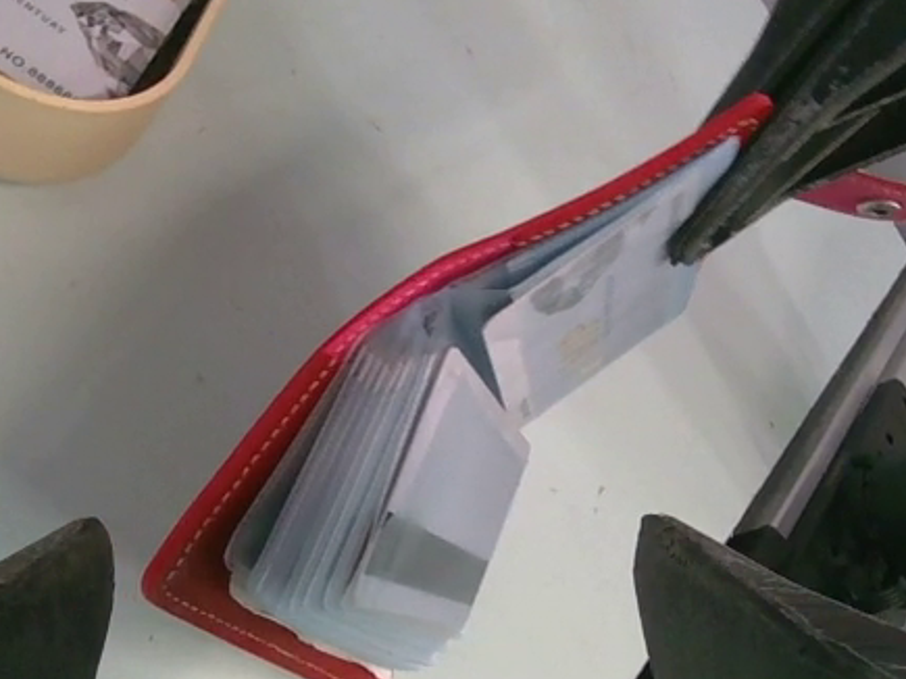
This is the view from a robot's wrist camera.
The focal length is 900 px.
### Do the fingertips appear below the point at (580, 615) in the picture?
No.

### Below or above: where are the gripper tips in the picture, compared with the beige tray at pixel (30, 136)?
Below.

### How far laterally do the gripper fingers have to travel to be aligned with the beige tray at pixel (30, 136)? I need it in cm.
Left 7.8 cm.

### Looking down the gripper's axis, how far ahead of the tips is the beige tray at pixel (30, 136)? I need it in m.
About 0.100 m.

